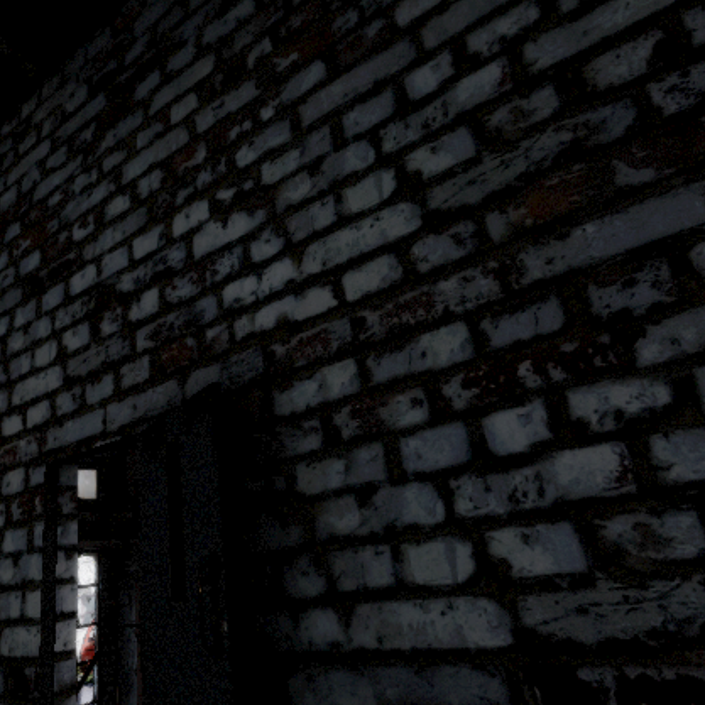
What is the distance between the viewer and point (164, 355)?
3673 mm

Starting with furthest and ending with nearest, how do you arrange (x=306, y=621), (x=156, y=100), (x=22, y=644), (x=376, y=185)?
(x=156, y=100), (x=22, y=644), (x=376, y=185), (x=306, y=621)

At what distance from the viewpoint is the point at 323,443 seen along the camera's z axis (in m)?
2.89

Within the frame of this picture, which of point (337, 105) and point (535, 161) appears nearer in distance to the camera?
point (535, 161)

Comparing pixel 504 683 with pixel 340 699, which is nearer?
pixel 504 683

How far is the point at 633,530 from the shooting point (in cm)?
214

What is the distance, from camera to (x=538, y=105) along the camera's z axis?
2768 millimetres

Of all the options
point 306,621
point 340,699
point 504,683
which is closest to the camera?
point 504,683

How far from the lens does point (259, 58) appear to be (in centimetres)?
390

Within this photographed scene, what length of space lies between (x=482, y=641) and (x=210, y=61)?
4.26 meters

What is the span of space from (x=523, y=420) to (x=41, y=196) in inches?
194

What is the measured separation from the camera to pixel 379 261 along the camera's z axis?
300 cm

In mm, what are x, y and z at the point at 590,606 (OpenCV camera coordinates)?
(913, 986, 2139)

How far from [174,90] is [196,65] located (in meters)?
0.26

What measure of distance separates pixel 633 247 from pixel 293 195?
1.93 metres

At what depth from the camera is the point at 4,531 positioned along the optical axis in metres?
4.15

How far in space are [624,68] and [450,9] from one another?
1080 mm

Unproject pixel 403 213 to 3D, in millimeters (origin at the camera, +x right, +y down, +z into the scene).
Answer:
(260, -739, 2996)

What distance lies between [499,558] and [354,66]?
9.56ft

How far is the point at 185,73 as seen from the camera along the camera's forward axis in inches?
170

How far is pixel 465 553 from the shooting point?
240 centimetres

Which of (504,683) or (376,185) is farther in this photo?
(376,185)

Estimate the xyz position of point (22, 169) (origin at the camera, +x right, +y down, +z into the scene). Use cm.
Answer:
(-342, -188, 540)
